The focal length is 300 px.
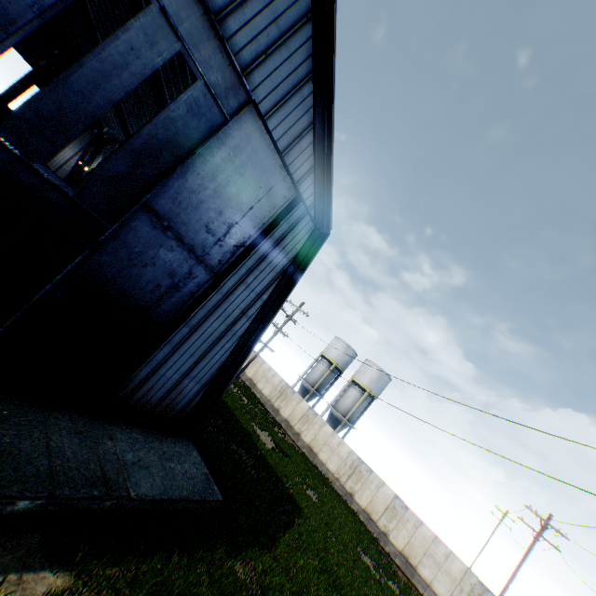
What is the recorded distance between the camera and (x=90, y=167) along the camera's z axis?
131ft

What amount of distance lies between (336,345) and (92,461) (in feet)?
114

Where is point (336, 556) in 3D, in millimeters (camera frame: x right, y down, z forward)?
(2012, 13455, 15516)

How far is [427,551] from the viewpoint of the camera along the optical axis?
22531mm

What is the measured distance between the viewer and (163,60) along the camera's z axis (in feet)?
23.2

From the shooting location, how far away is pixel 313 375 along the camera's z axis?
40.7 meters

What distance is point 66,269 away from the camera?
7613 millimetres

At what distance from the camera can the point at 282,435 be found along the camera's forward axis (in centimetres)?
2997

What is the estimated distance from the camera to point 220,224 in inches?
395

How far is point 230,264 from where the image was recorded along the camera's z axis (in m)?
10.8

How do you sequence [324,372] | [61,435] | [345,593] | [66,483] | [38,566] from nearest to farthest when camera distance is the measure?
[38,566], [66,483], [61,435], [345,593], [324,372]

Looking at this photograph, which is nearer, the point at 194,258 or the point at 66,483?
the point at 66,483

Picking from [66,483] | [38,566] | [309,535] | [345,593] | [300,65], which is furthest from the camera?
[309,535]

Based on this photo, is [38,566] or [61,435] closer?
[38,566]

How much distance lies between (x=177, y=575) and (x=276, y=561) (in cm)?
486

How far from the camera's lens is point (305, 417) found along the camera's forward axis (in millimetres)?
31703

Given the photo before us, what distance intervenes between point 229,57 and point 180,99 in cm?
180

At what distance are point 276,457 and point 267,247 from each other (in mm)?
17239

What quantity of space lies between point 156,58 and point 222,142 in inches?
93.7

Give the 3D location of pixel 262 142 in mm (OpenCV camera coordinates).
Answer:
(-1166, -5071, 9688)

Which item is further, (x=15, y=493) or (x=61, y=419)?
(x=61, y=419)

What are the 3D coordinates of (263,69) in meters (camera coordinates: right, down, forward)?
(-1.02, -6.69, 8.73)

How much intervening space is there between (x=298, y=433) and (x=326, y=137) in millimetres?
28432
